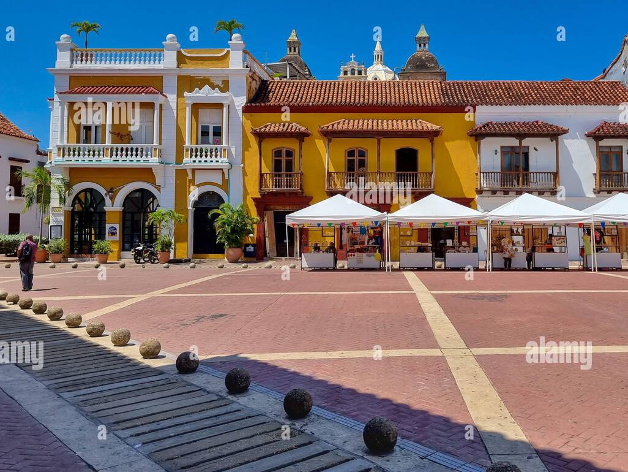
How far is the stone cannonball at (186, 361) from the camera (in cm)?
645.3
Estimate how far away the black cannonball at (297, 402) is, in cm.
495.3
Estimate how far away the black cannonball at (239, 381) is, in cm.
570.7
